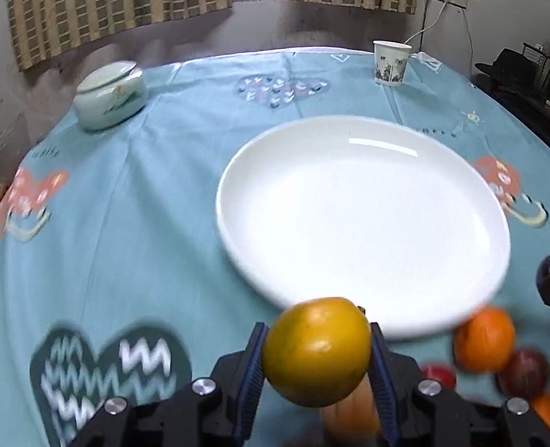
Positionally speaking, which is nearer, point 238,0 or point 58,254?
point 58,254

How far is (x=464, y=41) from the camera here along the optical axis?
38.62 inches

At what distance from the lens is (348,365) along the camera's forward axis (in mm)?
87

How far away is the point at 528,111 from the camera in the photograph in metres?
0.822

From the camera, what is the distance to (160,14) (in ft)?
2.435

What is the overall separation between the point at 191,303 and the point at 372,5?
40.33 inches

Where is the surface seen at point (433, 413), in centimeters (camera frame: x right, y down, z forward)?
(3.8, 4.7, 5.6)

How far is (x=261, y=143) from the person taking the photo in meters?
0.297

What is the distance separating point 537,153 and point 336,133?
1.108 feet

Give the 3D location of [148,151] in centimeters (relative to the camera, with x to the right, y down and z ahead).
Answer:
(-16.3, -9.3, 36.0)

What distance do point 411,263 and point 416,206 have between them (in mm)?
72

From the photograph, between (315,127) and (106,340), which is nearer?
(106,340)

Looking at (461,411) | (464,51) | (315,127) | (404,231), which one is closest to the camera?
(461,411)

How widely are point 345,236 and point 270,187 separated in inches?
3.40

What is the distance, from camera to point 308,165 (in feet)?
1.010

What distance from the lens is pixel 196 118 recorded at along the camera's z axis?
1.368 feet

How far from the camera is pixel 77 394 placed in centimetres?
16.1
